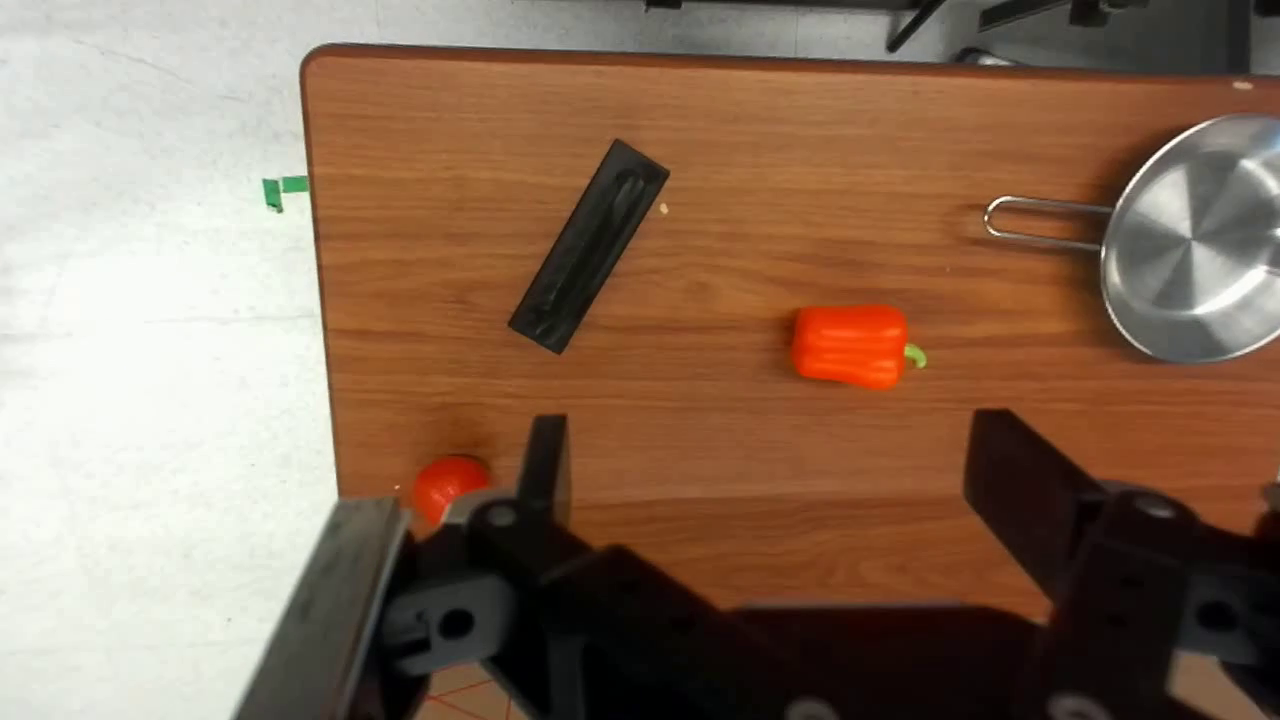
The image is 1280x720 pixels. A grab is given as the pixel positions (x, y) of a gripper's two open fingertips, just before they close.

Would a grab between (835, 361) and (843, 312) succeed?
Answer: No

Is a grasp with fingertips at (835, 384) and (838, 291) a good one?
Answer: Yes

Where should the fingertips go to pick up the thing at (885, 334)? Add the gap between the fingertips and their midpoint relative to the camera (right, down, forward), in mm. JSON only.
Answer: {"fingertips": [[832, 388], [846, 283]], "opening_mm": 62, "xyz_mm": [113, -13, 412]}

